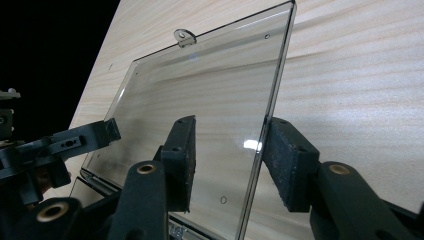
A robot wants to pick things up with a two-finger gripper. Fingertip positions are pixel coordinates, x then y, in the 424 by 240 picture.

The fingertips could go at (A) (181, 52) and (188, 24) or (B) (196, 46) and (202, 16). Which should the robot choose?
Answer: A

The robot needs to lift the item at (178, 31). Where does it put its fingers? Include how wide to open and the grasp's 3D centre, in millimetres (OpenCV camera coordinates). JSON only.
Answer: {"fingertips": [[180, 56], [189, 21]], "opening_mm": 46, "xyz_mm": [-29, -89, 237]}

